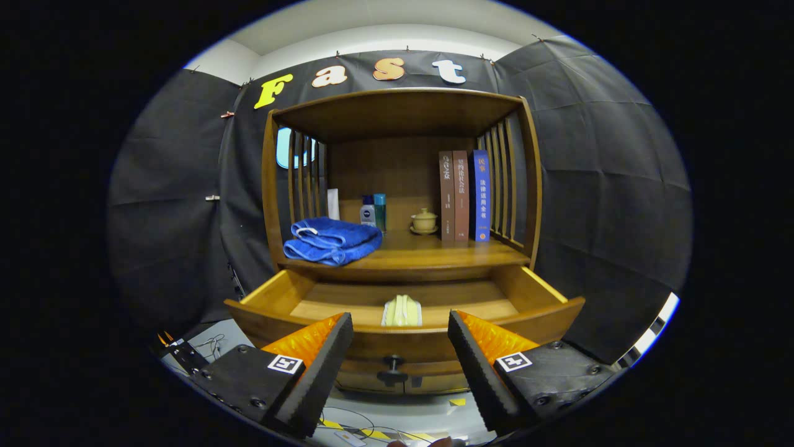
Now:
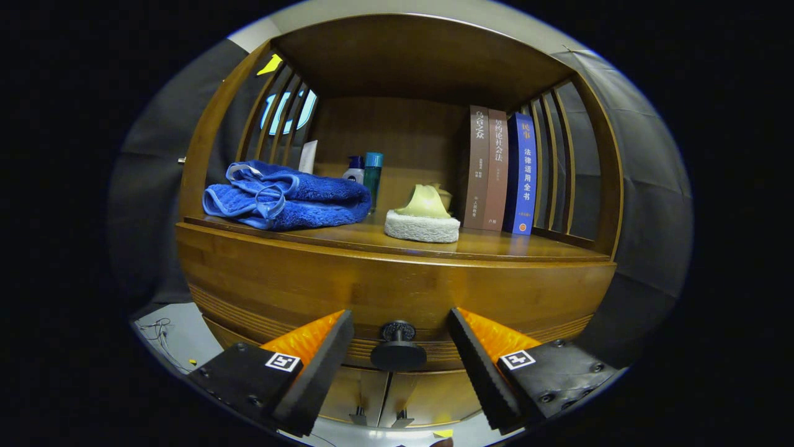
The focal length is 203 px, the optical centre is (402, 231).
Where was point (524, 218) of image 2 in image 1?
[483, 230]
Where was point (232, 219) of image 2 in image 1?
[313, 261]
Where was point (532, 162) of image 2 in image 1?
[487, 188]
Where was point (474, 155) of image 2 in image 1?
[444, 191]
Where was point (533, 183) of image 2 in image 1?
[488, 203]
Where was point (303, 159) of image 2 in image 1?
[330, 203]
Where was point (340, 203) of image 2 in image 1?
[365, 242]
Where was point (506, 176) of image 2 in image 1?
[468, 202]
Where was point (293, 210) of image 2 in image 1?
[347, 254]
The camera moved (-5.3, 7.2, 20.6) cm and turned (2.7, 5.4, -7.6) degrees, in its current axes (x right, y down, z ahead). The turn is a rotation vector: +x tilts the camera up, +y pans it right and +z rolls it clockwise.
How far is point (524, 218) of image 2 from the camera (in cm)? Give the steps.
In image 1: (483, 230)
Lens distortion: too large to triangulate
Depth by eye ~ 31.3 cm
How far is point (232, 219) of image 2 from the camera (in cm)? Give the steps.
In image 1: (313, 261)
Lens distortion: too large to triangulate
Depth by eye ~ 15.1 cm
